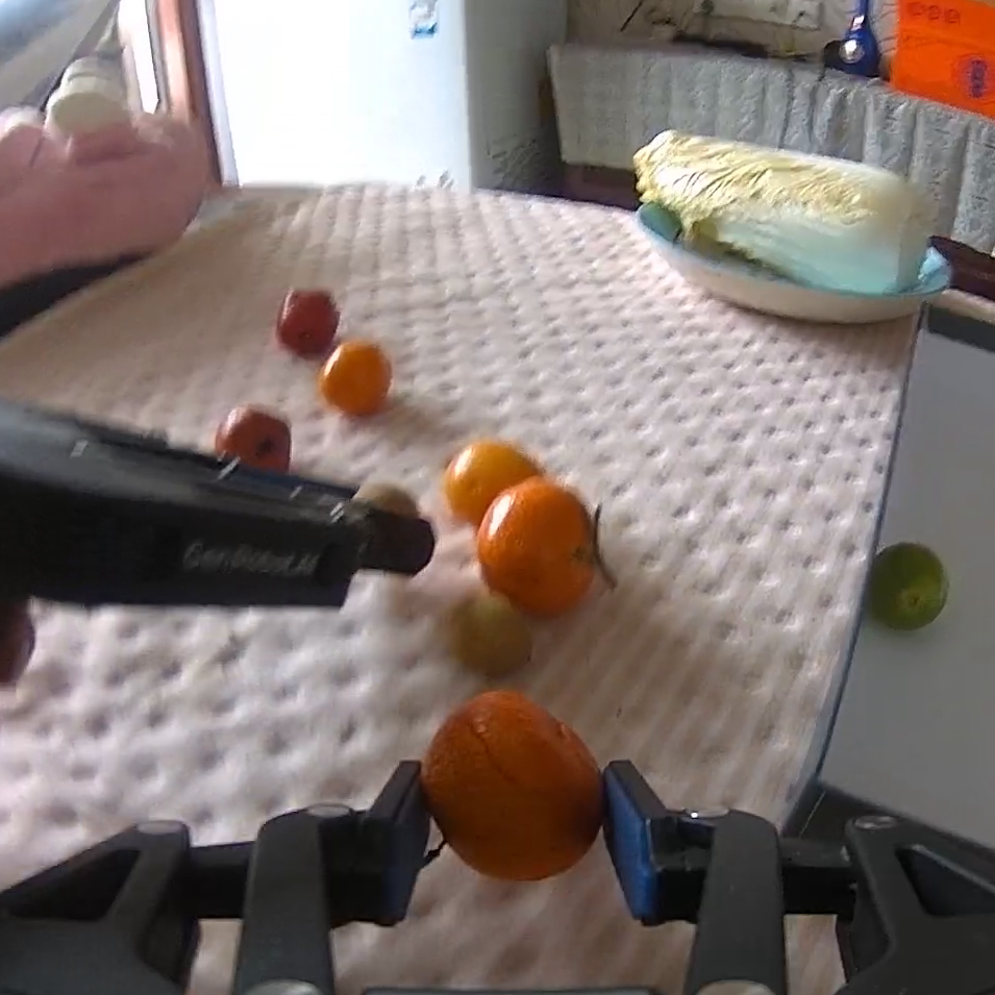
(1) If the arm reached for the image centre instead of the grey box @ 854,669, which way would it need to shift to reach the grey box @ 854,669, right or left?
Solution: right
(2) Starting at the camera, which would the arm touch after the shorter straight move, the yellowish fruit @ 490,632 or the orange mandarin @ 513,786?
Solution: the orange mandarin
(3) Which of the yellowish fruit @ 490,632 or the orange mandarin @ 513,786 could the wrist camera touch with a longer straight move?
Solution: the yellowish fruit
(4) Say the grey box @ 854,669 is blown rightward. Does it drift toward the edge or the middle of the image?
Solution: the edge
